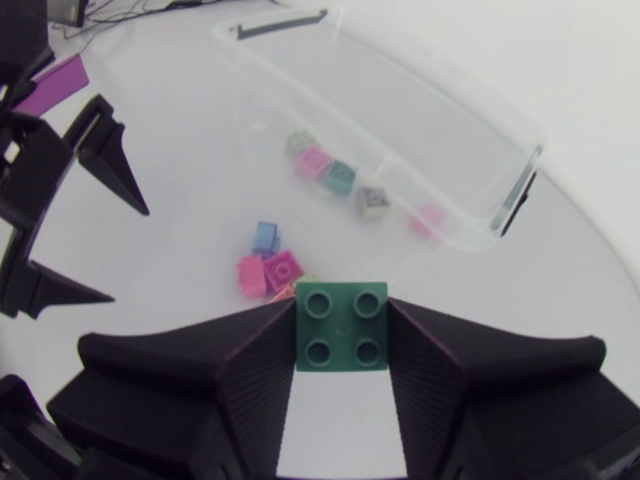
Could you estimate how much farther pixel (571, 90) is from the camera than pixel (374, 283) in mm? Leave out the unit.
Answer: 236
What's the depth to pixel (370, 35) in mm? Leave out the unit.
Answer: 283
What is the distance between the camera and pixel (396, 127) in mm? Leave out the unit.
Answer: 338
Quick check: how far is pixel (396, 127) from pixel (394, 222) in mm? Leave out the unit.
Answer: 193
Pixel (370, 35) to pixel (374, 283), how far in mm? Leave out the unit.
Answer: 310
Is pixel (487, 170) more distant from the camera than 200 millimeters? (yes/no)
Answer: Yes
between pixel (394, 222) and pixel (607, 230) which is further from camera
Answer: pixel (607, 230)
